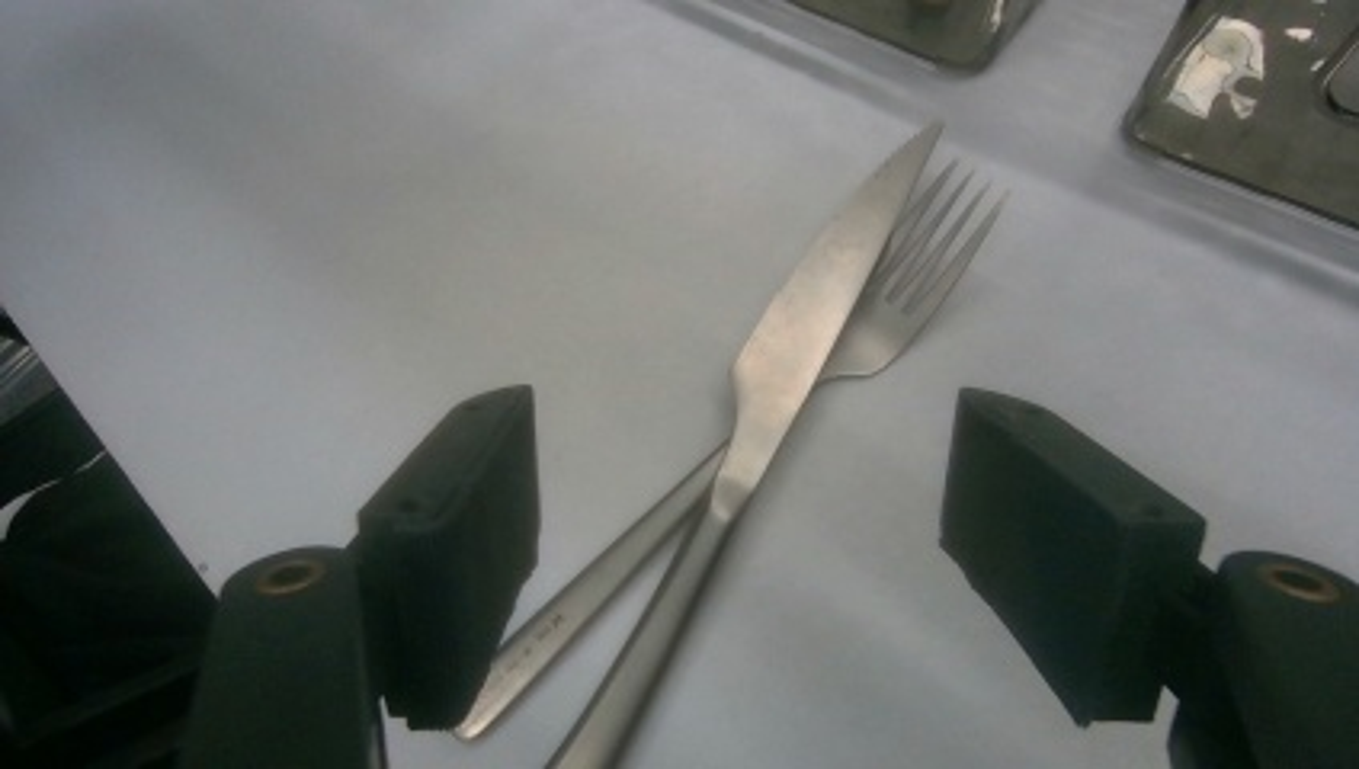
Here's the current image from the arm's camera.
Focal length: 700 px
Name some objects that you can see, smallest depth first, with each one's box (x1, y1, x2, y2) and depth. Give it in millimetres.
silver table knife: [548, 128, 936, 769]; 182 mm
silver fork: [455, 163, 1003, 740]; 197 mm

